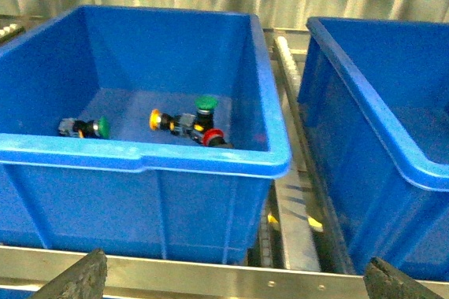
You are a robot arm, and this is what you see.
* **forward end effector travel left to the blue plastic bin at pixel [144, 193]:** 18.0 cm
* **the blue plastic bin at pixel [144, 193] L/R of the fingertips:** left
